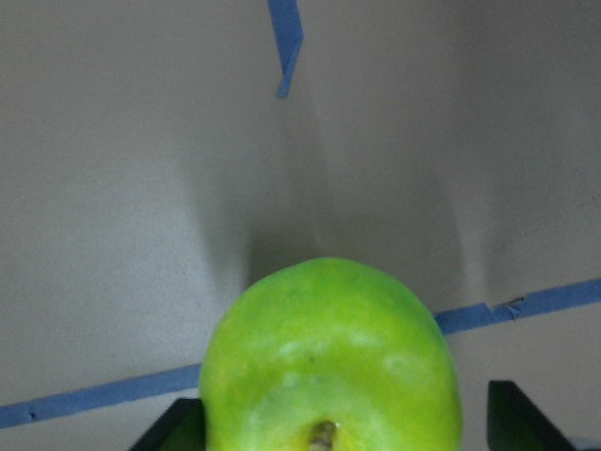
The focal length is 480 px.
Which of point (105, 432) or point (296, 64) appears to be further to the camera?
point (105, 432)

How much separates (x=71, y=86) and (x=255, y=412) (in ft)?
0.427

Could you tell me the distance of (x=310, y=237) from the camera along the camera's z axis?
0.594ft

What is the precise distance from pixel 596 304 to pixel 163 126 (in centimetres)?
18.0

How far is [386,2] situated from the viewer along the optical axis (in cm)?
16.4

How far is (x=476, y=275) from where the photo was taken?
0.603 ft

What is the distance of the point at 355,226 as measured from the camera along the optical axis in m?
0.180

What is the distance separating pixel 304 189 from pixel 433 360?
78 millimetres

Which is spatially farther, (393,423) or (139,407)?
(139,407)

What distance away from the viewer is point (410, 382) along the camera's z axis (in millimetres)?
123

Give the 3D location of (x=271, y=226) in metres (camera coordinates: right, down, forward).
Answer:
(-0.011, 0.000, 0.180)

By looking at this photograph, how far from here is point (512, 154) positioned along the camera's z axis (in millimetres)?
174

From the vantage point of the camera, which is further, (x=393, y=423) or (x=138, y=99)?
(x=138, y=99)

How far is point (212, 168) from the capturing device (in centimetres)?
17.6

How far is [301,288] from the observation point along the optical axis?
13.0 centimetres

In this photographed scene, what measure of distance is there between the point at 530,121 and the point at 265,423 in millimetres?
138

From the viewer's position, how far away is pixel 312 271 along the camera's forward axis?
136mm

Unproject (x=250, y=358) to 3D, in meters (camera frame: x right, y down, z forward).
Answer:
(-0.013, 0.034, 0.123)

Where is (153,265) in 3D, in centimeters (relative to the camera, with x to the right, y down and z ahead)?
(-5.6, 1.5, 18.4)

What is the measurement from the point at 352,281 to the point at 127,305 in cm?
10.0

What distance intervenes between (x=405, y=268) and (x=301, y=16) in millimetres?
100

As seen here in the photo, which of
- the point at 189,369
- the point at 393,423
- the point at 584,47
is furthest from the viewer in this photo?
the point at 189,369

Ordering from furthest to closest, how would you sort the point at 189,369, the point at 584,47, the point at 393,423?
the point at 189,369
the point at 584,47
the point at 393,423
